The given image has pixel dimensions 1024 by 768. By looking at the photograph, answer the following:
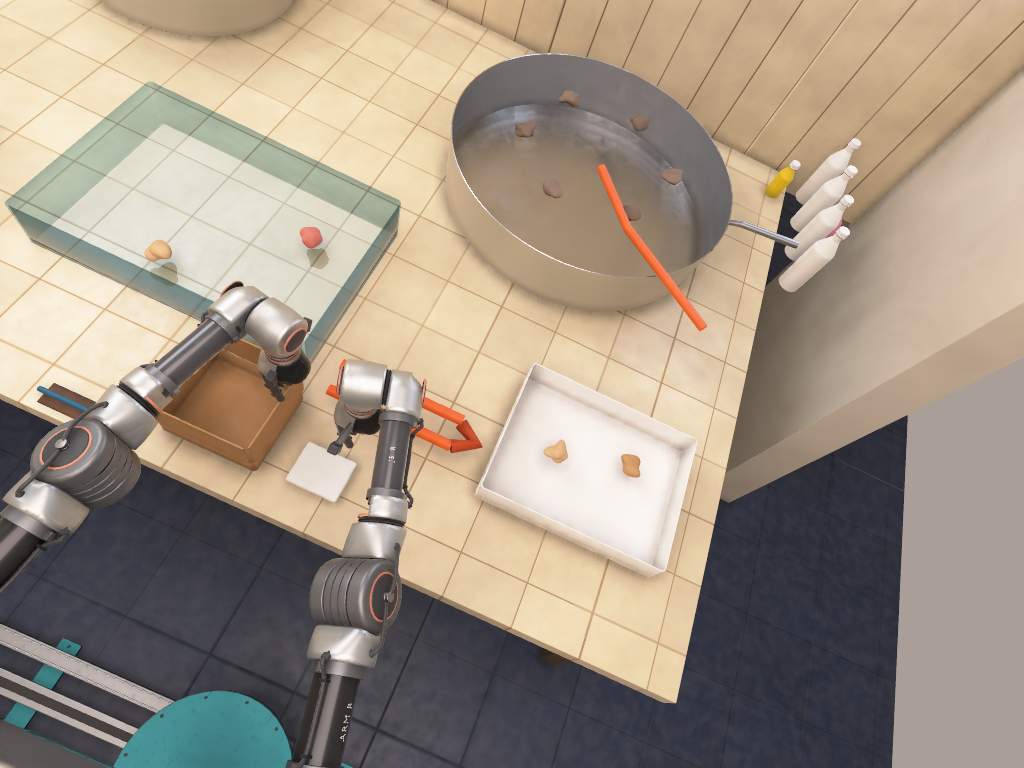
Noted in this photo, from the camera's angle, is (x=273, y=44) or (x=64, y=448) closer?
(x=64, y=448)

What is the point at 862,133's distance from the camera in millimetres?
1986

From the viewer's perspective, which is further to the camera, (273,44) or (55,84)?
(273,44)

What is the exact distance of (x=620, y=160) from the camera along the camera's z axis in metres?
2.014

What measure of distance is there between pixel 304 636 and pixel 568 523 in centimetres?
106.4

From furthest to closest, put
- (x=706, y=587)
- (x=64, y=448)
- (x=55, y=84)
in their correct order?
(x=706, y=587) → (x=55, y=84) → (x=64, y=448)

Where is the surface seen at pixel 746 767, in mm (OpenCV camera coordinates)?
(801, 1309, 2092)

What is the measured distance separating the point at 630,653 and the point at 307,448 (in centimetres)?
83.4

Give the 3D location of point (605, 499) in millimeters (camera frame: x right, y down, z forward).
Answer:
(225, 277, 1472)

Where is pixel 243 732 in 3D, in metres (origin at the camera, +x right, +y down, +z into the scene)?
(-0.700, 0.909, 1.598)

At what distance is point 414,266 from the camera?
1.640 meters

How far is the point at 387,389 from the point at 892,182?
1971 mm

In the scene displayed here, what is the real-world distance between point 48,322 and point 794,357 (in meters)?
2.229

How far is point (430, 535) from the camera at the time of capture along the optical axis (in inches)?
52.71

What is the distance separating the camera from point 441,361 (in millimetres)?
1534

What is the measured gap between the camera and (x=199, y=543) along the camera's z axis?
199.5cm

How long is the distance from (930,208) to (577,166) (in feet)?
3.468

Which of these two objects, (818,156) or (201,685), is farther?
(818,156)

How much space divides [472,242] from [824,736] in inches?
83.73

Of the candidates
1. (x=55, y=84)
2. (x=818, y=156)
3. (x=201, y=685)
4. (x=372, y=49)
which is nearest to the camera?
(x=55, y=84)

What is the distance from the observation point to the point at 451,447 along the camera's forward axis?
1369mm

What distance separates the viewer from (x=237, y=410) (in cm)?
135.5

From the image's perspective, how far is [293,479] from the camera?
1.310 m
